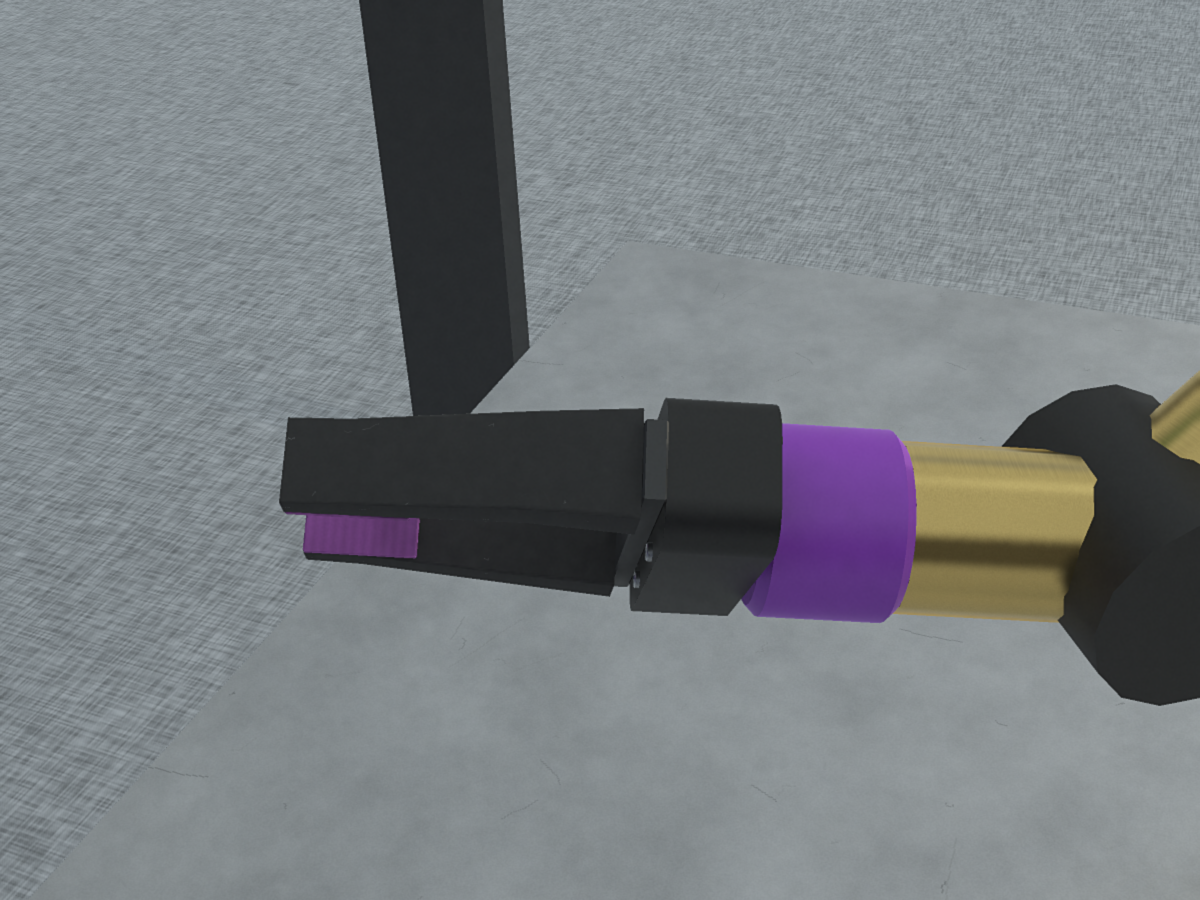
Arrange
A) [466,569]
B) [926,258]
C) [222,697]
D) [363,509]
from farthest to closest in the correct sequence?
[926,258], [222,697], [466,569], [363,509]

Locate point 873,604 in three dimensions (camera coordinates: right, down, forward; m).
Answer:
(0.073, 0.041, 0.408)

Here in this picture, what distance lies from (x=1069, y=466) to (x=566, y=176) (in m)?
2.49

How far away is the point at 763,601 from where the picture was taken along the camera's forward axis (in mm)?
408

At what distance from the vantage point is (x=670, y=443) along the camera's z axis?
37.7 cm

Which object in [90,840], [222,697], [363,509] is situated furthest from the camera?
[222,697]

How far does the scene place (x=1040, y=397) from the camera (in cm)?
90.7

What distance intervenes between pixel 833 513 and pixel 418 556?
122mm

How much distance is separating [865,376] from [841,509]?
0.55 m

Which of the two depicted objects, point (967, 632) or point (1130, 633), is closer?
point (1130, 633)

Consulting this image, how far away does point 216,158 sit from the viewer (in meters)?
2.99

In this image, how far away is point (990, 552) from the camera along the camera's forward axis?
15.91 inches

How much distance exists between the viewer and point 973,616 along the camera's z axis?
424 mm

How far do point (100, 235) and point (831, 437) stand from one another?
252.0 cm

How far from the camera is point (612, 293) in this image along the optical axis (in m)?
1.04

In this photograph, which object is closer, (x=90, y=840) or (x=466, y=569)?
(x=466, y=569)

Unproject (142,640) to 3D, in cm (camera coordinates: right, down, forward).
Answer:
(-53.2, 22.2, 177.4)

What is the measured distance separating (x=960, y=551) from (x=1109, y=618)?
41 mm

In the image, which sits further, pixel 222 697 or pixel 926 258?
pixel 926 258

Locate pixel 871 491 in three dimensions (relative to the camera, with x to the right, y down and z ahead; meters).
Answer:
(0.071, 0.011, 0.401)

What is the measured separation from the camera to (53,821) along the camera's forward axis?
1542 millimetres

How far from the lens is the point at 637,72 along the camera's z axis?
3.30 metres

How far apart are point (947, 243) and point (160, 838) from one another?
211.2 cm
